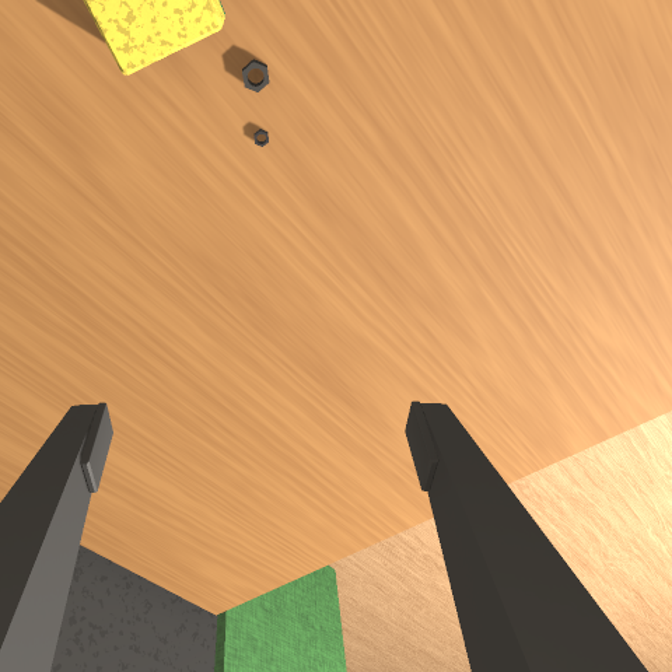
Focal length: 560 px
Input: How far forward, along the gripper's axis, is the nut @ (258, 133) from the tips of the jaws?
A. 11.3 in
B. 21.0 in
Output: A
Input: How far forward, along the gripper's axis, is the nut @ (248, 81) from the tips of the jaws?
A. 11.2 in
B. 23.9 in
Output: A
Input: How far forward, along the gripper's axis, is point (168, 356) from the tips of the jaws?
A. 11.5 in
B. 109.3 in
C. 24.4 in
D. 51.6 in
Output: A
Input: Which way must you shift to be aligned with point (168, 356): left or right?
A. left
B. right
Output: A
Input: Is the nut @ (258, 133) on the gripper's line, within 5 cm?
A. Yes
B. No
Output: A
